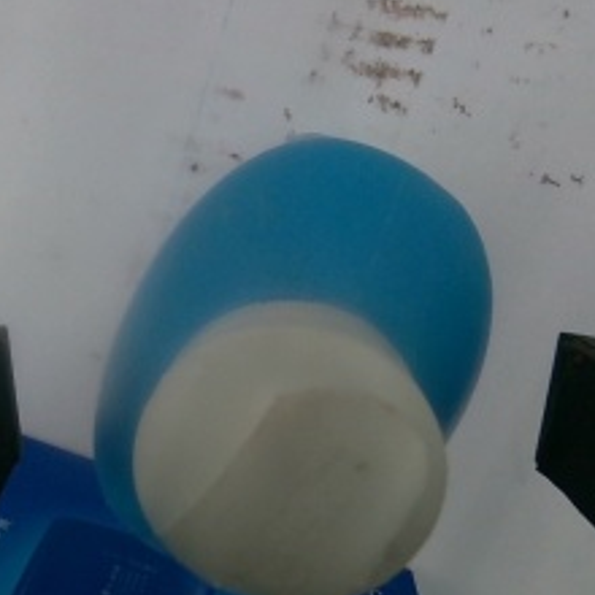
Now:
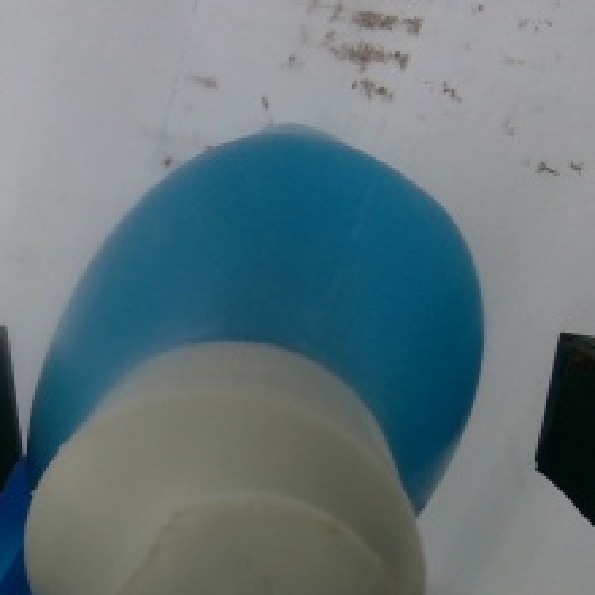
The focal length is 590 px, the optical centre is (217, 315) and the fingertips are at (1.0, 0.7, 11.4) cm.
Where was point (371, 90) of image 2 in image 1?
[387, 104]
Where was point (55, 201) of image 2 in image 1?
[86, 202]
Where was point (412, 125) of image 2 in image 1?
[424, 138]
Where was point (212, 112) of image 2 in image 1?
[237, 122]
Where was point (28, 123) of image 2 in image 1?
[63, 128]
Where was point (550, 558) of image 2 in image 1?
[547, 552]
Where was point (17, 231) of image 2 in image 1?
[50, 230]
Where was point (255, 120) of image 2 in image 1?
[278, 130]
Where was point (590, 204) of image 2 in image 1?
[590, 214]
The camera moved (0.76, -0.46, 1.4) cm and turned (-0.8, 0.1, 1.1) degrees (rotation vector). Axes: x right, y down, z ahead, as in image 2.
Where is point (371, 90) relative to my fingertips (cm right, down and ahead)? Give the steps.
Same point in image 1: (387, 104)
Lens distortion: small, but the parallax is too slight for a reliable depth
Depth by eye ≈ 20.6 cm
Right of the camera = (x − centre x) × depth ÷ focal length = (371 − 217) × 20.6 ÷ 590 = 5.4 cm
Down from the camera = (y − centre y) × depth ÷ focal length = (90 − 315) × 20.6 ÷ 590 = -7.9 cm
Offset = (right, down, depth) − fingertips = (5.4, -7.9, 20.6) − (1.0, 0.7, 11.4) = (4.4, -8.6, 9.2) cm
If I closed now, would that point be between the fingertips? no
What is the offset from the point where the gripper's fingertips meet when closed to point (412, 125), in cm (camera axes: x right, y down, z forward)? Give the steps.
Same point in image 1: (424, 138)
Lens distortion: small
With the camera's turn undone = (424, 138) rotated by (0.8, -0.1, -1.1) degrees = (420, 125)
Disparity in x = 420 − 412 = 8 px, too small to triangulate
Depth by eye ≈ 20.8 cm
Right of the camera = (x − centre x) × depth ÷ focal length = (412 − 217) × 20.8 ÷ 590 = 6.9 cm
Down from the camera = (y − centre y) × depth ÷ focal length = (125 − 315) × 20.8 ÷ 590 = -6.7 cm
Offset = (right, down, depth) − fingertips = (6.9, -6.7, 20.8) − (1.0, 0.7, 11.4) = (5.9, -7.4, 9.4) cm
If I closed now, would that point be between the fingertips? no
